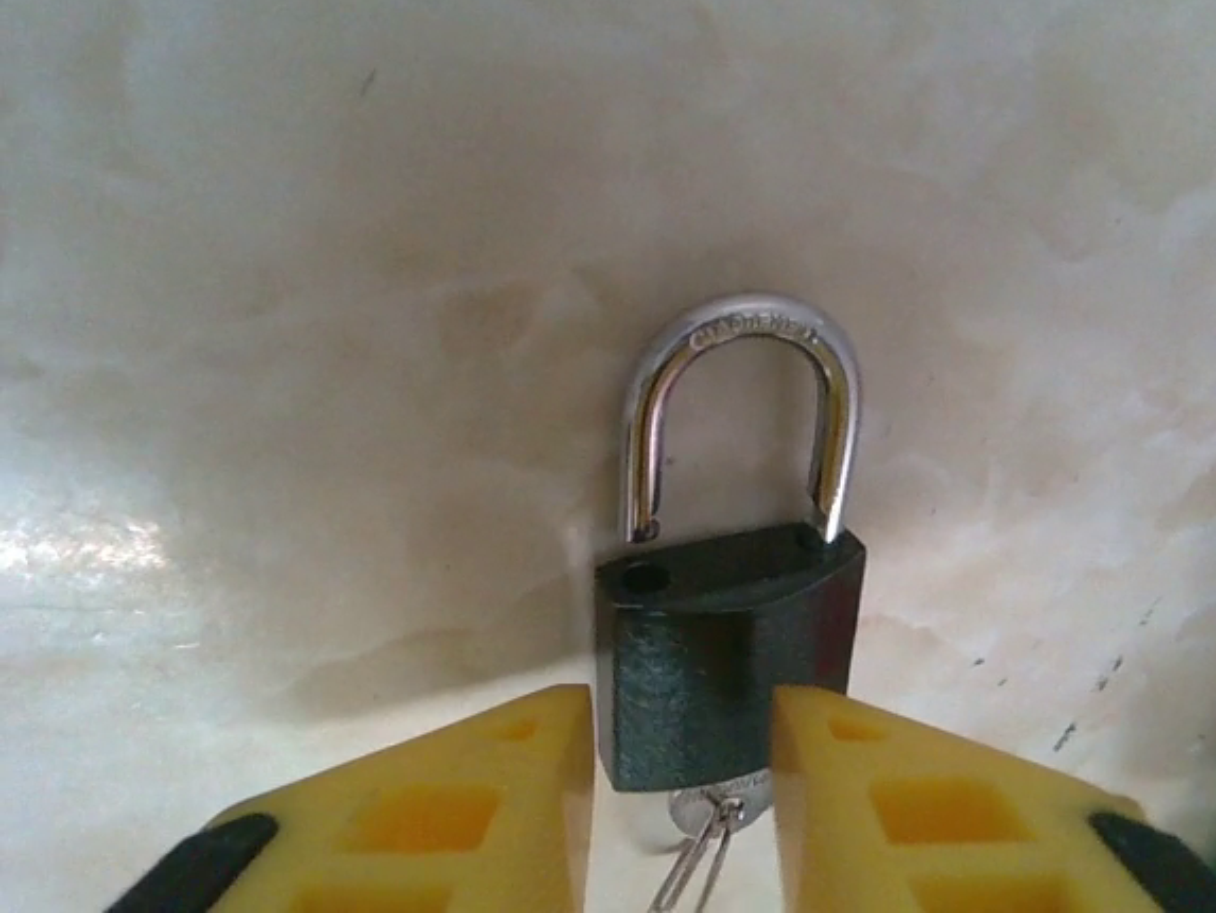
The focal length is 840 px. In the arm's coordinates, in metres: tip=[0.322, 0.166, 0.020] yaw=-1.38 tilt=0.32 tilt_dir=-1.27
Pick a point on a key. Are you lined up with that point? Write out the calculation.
Key: pixel (701, 839)
Where the gripper would land: (678, 712)
Error right in the picture ≈ 0.007 m
Error up in the picture ≈ -0.034 m
Picture right, in the arm's axes = (cos(yaw), sin(yaw)) = (cos(-1.38), sin(-1.38)) = (0.190, -0.982)
Picture up, in the arm's axes = (-sin(yaw), cos(yaw)) = (0.982, 0.190)
Move = error right × picture right + error up × picture up = 0.007 × (0.190, -0.982) + (-0.034) × (0.982, 0.190) = (-0.032, -0.013) m
Goal = tip + move = (0.322, 0.166) + (-0.032, -0.013) = (0.290, 0.153) m
Distance to move = √((-0.032)² + (-0.013)²) = 0.035 m
Lined up (within 0.02 m)? 0.035 ≥ 0.02, so no
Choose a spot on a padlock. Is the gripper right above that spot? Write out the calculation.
Padlock: pixel (722, 669)
Where the gripper would land: (678, 712)
Error right in the picture ≈ 0.005 m
Error up in the picture ≈ 0.005 m
Picture right, in the arm's axes = (cos(yaw), sin(yaw)) = (cos(-1.38), sin(-1.38)) = (0.190, -0.982)
Picture up, in the arm's axes = (-sin(yaw), cos(yaw)) = (0.982, 0.190)
Move = error right × picture right + error up × picture up = 0.005 × (0.190, -0.982) + 0.005 × (0.982, 0.190) = (0.006, -0.004) m
Goal = tip + move = (0.322, 0.166) + (0.006, -0.004) = (0.328, 0.162) m
Distance to move = √(0.006² + (-0.004)²) = 0.007 m
Lined up (within 0.02 m)? 0.007 < 0.02, so yes
